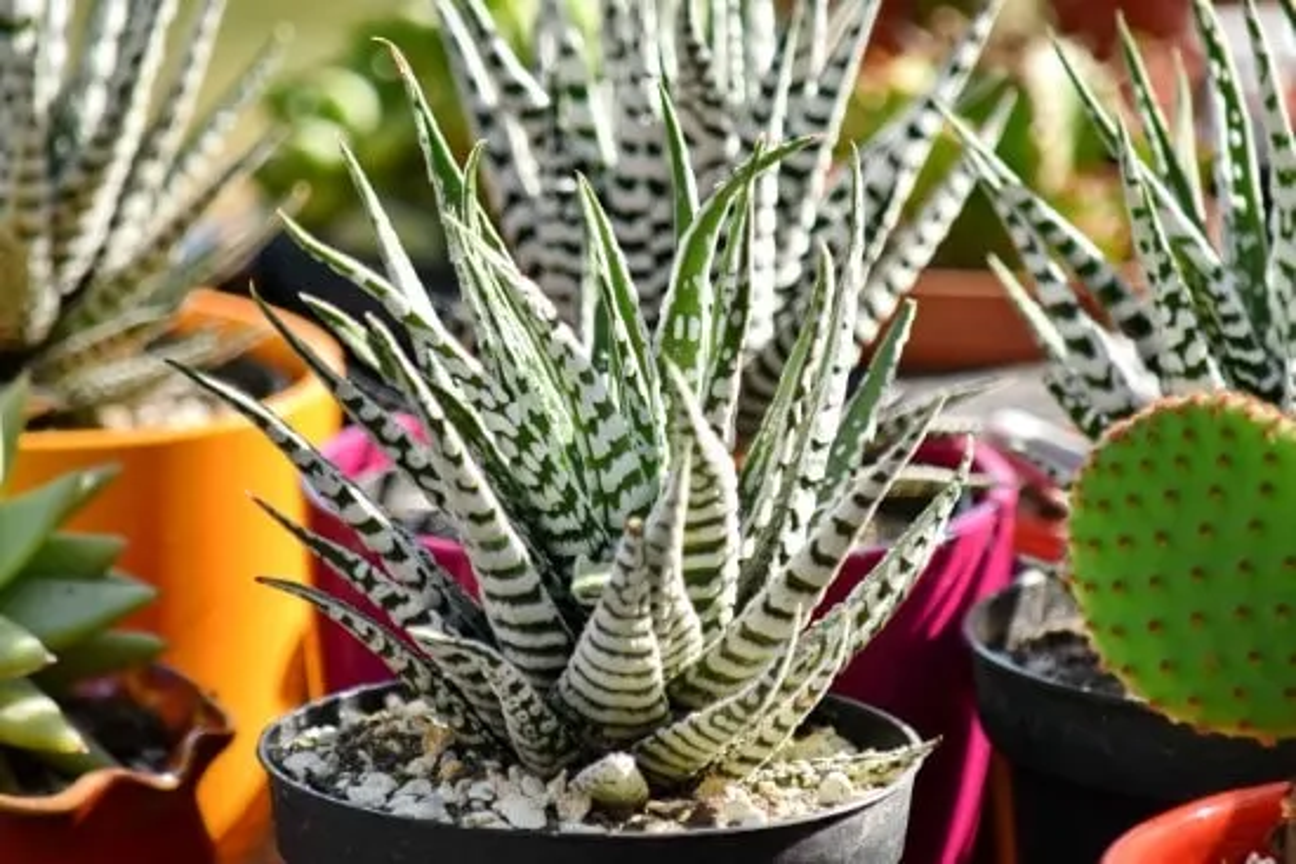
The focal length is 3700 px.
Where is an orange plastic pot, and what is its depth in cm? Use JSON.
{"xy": [213, 542], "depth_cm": 65.4}
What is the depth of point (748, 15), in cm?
61.7
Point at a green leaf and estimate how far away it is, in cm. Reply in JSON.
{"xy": [698, 269], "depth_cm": 49.6}
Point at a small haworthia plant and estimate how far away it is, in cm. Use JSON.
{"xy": [618, 490], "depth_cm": 50.9}
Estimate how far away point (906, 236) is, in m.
0.614
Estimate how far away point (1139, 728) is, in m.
0.556
